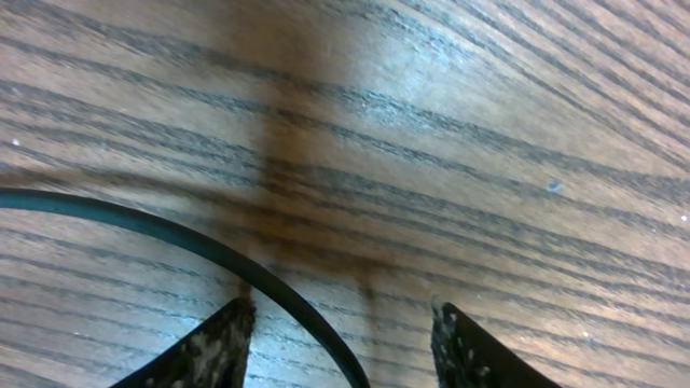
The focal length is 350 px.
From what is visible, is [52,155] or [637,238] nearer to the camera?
[52,155]

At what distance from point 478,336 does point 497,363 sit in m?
0.010

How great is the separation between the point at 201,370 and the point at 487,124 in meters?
0.086

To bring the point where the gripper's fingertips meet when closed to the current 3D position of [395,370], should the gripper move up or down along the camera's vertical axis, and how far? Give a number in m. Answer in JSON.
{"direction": "down", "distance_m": 0.020}

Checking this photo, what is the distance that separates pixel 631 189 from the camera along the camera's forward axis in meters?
0.100

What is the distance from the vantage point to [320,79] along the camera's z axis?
0.274 ft

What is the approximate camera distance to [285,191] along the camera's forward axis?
0.293 ft

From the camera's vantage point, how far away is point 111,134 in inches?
3.21

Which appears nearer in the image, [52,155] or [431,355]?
[52,155]

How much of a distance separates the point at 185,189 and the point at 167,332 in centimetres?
4.1

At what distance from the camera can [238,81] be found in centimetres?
8.2

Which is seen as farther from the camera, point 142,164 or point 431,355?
point 431,355

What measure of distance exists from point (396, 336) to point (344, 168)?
53mm

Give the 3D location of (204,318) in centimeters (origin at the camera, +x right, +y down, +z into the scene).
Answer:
(-3.9, 3.4, 9.6)

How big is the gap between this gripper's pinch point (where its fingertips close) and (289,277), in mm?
18

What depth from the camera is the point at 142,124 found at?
0.268 ft

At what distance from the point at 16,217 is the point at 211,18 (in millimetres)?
67

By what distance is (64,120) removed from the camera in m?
0.080

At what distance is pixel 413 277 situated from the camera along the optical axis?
100 mm

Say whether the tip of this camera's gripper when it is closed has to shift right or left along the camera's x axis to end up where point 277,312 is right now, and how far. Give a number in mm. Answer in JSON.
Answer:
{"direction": "left", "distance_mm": 18}

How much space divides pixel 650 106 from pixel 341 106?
0.085 metres

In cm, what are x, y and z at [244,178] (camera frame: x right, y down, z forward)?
(-2.5, -0.4, 8.7)

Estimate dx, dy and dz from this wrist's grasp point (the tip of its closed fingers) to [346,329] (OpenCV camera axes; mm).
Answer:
(1, 5, 6)

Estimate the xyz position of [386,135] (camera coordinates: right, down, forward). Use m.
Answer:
(0.010, -0.015, 0.089)

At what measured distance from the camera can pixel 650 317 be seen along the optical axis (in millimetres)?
113
